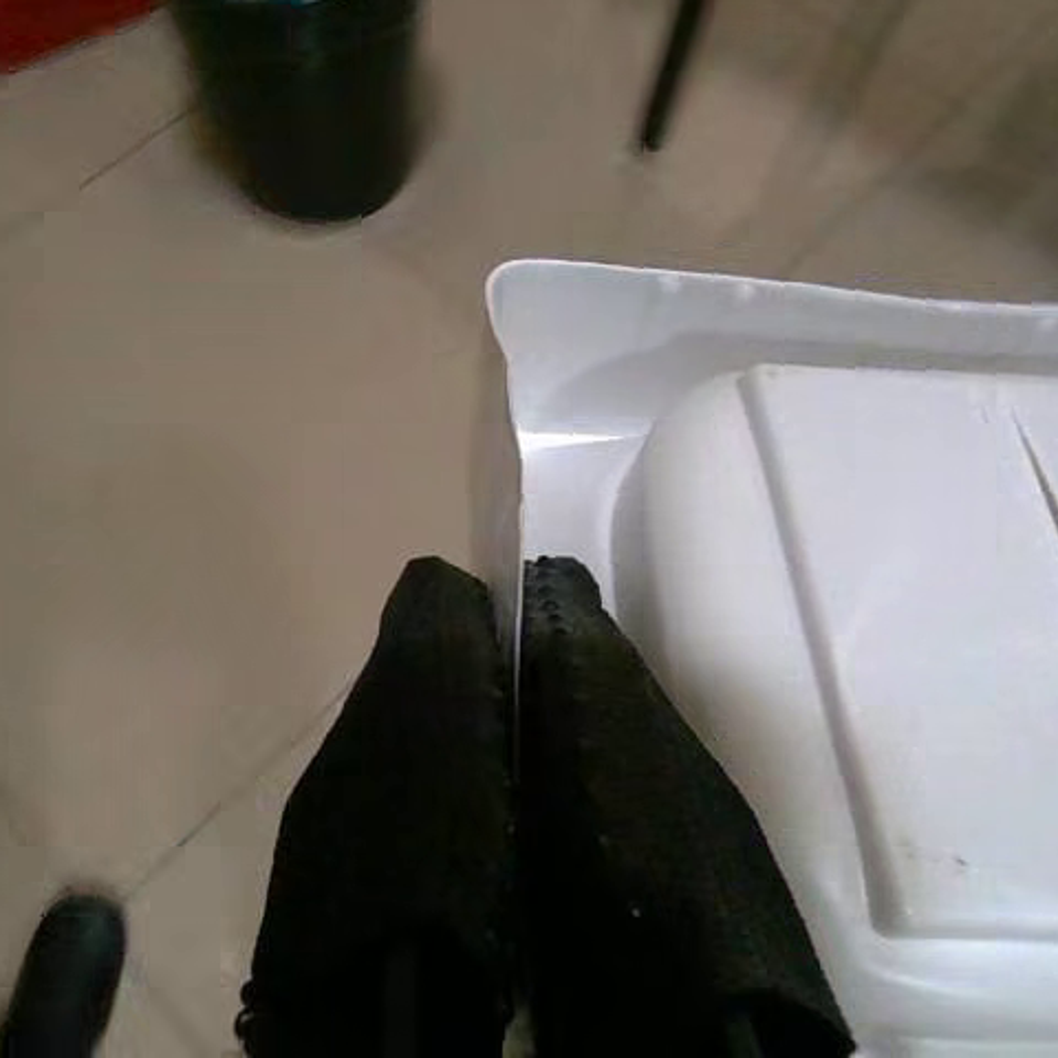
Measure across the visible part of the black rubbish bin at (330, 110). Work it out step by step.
Actual size ≈ 18.7 cm
Endpoints: (208, 110), (411, 110)
Apparent size = 411 - 208 = 203 px
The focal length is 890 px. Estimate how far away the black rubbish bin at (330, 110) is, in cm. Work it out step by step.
Depth = focal length * actual size / apparent size = 890 * 18.7 / 203 = 82.0 cm
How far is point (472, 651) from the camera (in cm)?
7.3
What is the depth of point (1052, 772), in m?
0.087
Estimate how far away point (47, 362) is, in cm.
83.4
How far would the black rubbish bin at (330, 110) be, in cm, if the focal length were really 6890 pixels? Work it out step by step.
Depth = focal length * actual size / apparent size = 6890 * 18.7 / 203 = 634.7 cm
